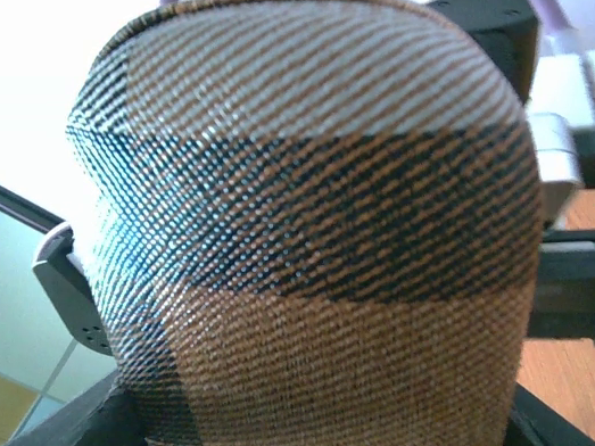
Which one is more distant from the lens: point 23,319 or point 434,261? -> Point 23,319
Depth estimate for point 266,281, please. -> 5.2 cm
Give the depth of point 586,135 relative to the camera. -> 12.1 cm
